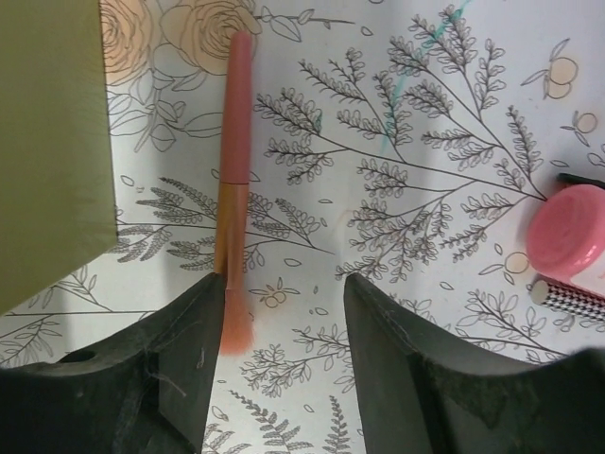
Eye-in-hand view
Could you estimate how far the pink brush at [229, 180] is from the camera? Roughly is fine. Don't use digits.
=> Fifteen centimetres.
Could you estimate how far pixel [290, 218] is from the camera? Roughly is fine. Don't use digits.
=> Sixteen centimetres.
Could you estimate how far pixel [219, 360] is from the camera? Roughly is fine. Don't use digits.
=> Seventeen centimetres.
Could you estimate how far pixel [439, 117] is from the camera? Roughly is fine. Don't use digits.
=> Fifteen centimetres.
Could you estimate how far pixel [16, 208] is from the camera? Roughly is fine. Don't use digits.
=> Ten centimetres.
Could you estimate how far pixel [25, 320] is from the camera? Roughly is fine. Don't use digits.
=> Seventeen centimetres.
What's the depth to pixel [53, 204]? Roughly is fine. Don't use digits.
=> Twelve centimetres.
